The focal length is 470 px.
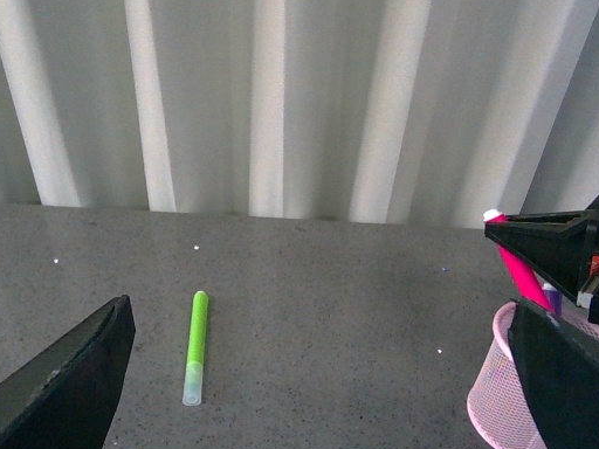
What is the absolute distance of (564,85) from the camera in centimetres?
58.6

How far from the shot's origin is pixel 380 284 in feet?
1.84

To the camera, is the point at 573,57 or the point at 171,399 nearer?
the point at 171,399

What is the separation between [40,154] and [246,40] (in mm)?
315

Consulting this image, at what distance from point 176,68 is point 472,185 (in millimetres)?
439

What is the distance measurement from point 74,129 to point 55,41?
113 millimetres

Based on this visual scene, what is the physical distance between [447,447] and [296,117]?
1.276 feet

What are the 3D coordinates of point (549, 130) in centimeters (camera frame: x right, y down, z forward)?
(32.6, -12.3, 62.3)

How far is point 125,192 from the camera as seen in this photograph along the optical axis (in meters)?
0.69

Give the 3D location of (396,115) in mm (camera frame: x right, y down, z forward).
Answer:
(119, -135, 583)

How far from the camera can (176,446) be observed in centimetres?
36.5

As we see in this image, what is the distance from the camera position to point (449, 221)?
729 millimetres

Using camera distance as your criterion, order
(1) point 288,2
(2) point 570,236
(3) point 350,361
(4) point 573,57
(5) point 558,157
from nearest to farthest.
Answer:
(2) point 570,236 → (3) point 350,361 → (1) point 288,2 → (4) point 573,57 → (5) point 558,157

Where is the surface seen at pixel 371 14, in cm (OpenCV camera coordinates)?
(8.3, -24.4, 54.3)

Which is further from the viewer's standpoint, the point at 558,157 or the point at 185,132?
the point at 558,157

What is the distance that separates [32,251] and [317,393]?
39.4 centimetres

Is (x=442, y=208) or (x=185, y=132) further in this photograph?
(x=442, y=208)

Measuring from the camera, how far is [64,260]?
55.3cm

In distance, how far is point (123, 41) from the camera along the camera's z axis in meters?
0.56

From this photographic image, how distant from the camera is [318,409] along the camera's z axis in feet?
1.33

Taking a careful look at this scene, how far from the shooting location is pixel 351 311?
51.5 cm

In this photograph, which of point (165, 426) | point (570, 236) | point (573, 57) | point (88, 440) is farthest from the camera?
point (573, 57)

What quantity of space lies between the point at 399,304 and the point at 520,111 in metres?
0.29
